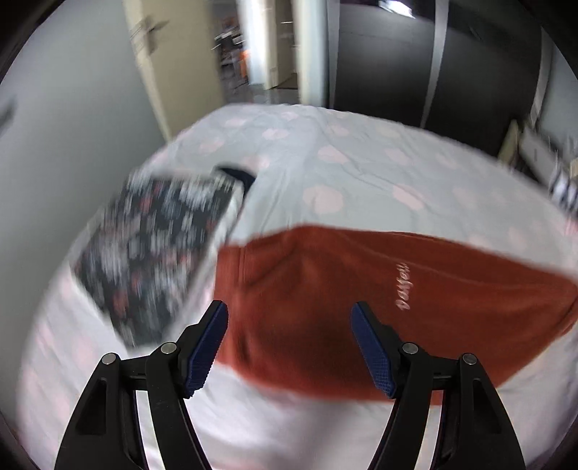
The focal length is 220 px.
Camera-to-dotted bedsheet at (361, 174) range?
(a) 201 mm
(b) 423 mm
(c) 891 mm
(d) 95 mm
b
Camera-to-spot at (151, 247) range?
(a) 138 mm
(b) 259 mm
(c) 74 mm
b
Camera-to-spot at (380, 412) range?
(a) 290 mm
(b) 174 mm
b
Camera-to-spot at (319, 435) range?
(a) 113 mm
(b) 77 mm
(c) 166 mm
c
